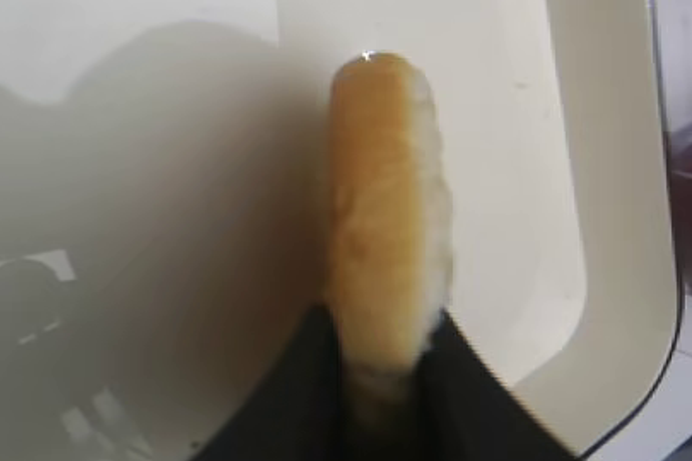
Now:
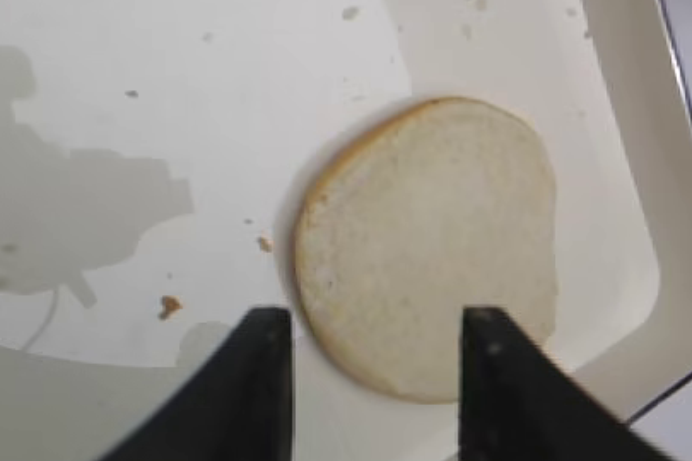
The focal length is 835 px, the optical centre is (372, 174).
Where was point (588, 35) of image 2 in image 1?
out of view
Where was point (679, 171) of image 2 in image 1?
[634, 173]
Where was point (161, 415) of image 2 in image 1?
on the gripper
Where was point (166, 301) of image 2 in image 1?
out of view
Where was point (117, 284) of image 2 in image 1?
out of view
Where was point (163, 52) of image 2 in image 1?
out of view
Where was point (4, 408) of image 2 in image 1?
out of view
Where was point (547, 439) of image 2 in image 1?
on the gripper
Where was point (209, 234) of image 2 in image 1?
out of view
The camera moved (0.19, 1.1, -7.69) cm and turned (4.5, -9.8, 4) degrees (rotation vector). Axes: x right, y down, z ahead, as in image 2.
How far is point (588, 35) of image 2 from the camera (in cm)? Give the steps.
In image 1: out of view, so can't triangulate
Estimated depth ≈ 27.5 cm
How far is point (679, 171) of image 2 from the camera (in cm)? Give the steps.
In image 1: (634, 173)
Lens distortion: small
Without the rotation = (634, 173) rotated by (-4.5, 9.8, -4) degrees = (804, 216)
Shift in x = 804 - 679 = 125 px
Pixels from centre = 804 - 372 = 432 px
Depth = (focal length · move right - pixels from centre · move ahead) / shift = (835 · 0.19 - 432 · (-7.69)) / 125 = (158.65 - (-3322.08)) / 125 = 3480.73 / 125 = 27.8 cm
